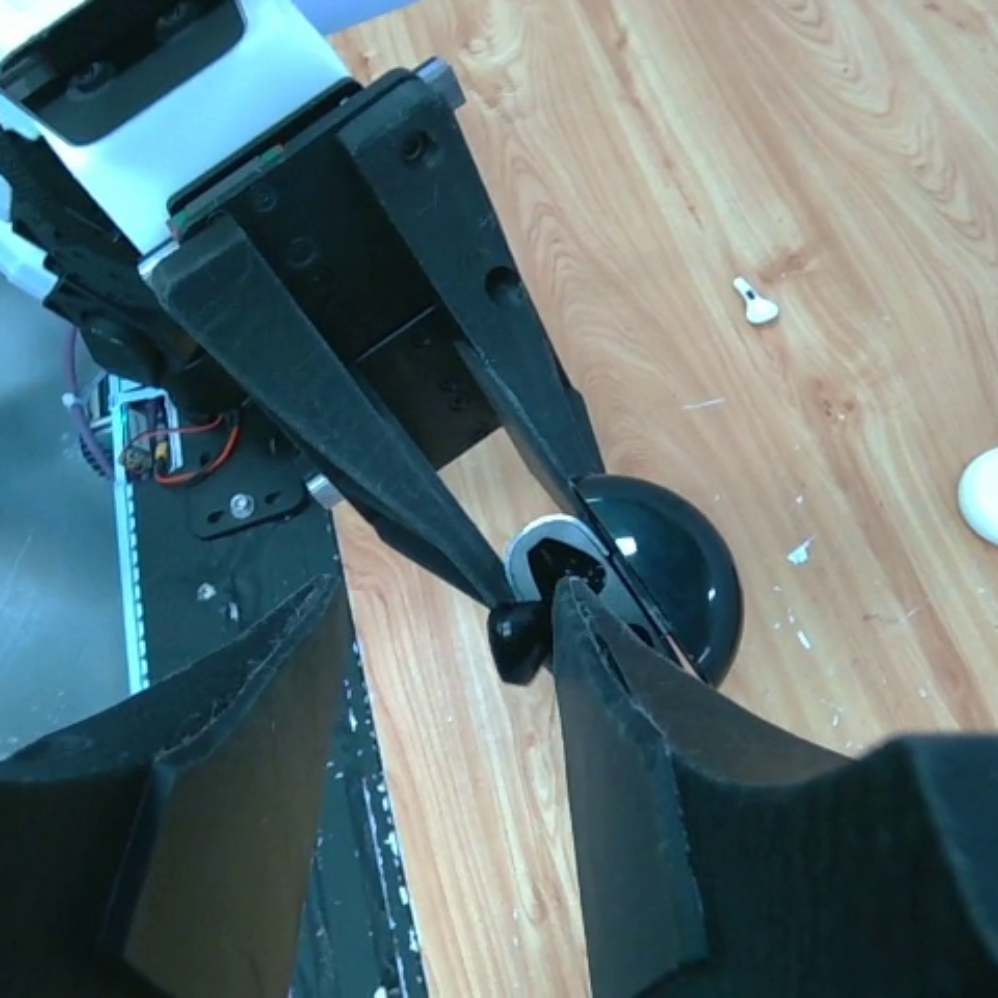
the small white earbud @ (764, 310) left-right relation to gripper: right
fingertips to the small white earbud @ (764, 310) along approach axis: 0.279 m
